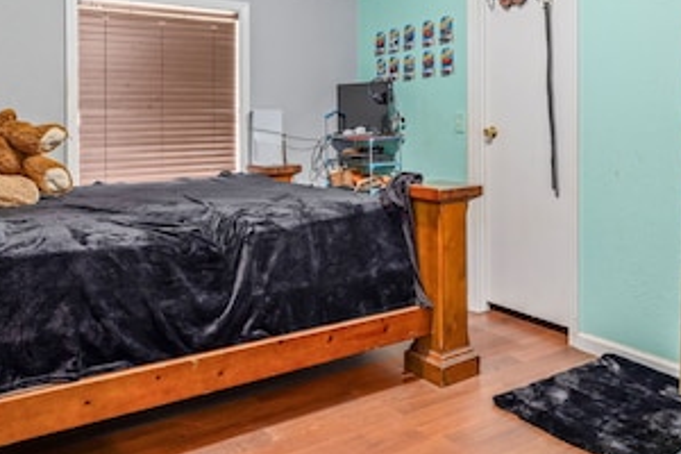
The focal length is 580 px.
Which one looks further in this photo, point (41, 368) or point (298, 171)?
point (298, 171)

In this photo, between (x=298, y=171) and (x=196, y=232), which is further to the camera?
(x=298, y=171)

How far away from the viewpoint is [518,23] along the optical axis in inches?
124

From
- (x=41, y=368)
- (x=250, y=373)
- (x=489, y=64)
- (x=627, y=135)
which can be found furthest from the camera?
(x=489, y=64)

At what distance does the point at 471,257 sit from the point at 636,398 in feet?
4.40

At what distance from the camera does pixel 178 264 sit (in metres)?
1.92

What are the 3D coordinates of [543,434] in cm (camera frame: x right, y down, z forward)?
(71, 70, 218)

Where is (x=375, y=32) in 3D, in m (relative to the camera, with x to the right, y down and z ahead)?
(0.27, -1.49, 4.20)

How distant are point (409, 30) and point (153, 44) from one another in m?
1.72

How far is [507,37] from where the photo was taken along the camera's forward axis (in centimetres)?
323

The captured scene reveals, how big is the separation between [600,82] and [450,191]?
3.41ft

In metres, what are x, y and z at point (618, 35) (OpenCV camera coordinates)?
(1.31, -0.91, 2.59)

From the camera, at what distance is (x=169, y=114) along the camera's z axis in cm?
375

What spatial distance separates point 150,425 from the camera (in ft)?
7.37

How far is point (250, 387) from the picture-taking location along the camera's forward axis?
254cm

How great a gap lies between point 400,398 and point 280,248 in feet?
2.63

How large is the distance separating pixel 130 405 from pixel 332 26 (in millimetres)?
3207

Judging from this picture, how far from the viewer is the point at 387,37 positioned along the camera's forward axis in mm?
4086

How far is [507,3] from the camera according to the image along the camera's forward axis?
3182 millimetres

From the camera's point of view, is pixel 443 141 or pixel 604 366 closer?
pixel 604 366

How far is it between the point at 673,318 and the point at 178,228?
210 cm

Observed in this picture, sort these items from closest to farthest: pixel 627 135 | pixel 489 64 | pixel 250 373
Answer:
pixel 250 373 → pixel 627 135 → pixel 489 64

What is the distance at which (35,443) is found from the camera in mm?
2136
